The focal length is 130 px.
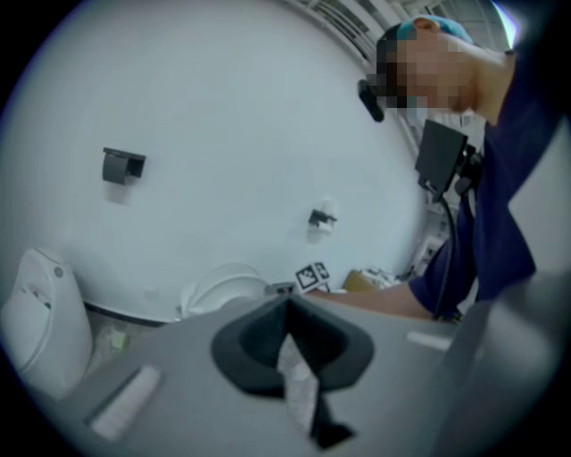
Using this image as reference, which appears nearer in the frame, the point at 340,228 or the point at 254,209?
the point at 254,209

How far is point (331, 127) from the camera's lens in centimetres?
72.5

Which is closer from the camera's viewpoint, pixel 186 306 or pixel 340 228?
pixel 186 306

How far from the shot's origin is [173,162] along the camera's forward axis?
44.8 centimetres

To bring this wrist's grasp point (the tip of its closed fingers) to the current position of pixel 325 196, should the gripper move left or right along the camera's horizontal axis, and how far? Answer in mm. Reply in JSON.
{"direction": "right", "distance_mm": 260}

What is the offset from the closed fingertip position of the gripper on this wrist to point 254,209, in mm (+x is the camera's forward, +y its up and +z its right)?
(581, 154, -170)

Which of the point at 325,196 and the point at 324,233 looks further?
the point at 324,233

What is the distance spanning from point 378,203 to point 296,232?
102.3 cm

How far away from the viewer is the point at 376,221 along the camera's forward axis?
4.340ft

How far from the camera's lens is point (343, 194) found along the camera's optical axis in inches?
37.71

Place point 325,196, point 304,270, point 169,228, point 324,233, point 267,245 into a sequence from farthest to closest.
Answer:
1. point 324,233
2. point 325,196
3. point 267,245
4. point 169,228
5. point 304,270

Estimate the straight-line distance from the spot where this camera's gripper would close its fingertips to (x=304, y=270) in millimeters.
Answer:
250

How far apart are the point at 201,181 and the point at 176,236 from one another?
0.966 ft

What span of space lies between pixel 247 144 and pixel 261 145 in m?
0.071

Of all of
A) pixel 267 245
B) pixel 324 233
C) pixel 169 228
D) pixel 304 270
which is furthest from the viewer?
pixel 324 233

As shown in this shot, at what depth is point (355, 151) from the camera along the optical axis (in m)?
0.878

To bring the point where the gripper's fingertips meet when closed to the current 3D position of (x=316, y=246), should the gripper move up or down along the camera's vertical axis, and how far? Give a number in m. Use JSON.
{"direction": "down", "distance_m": 0.085}

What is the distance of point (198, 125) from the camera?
43.9 cm

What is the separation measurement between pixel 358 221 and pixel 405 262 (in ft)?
11.317

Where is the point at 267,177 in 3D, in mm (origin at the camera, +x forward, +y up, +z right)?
(666, 265, -95)

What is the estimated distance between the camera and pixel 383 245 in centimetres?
162.5

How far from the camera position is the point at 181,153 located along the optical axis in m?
0.451

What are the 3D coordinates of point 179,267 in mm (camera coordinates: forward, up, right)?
(594, -207, -562)

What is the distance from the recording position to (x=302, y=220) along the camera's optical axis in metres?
0.860

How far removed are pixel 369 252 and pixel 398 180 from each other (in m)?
0.972

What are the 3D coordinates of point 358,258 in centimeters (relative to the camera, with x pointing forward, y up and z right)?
(136.9, -33.2, 80.2)

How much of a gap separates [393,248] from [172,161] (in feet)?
9.166
